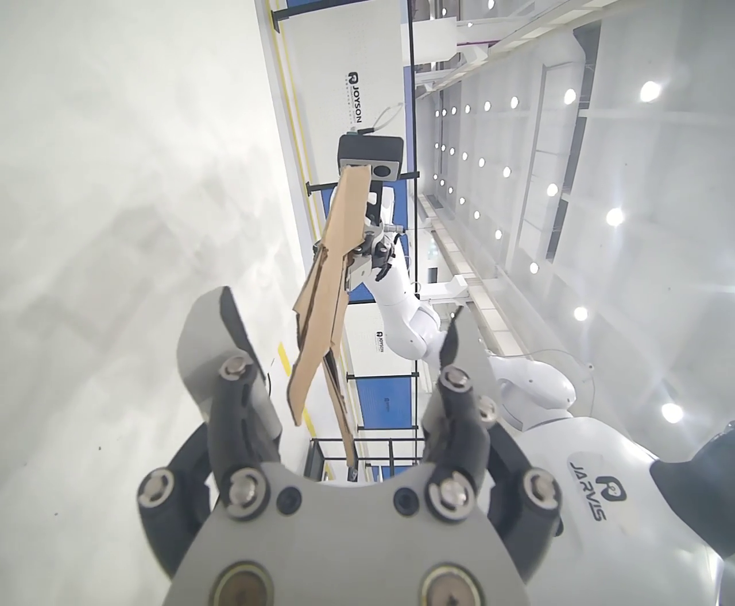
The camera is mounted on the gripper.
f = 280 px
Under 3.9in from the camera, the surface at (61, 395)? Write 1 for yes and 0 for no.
0
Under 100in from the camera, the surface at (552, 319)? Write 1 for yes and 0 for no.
0
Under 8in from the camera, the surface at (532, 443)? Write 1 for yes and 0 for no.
0
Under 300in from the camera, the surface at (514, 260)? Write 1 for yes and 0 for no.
1
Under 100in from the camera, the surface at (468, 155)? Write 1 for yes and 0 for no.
0
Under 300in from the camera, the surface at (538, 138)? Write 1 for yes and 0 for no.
1
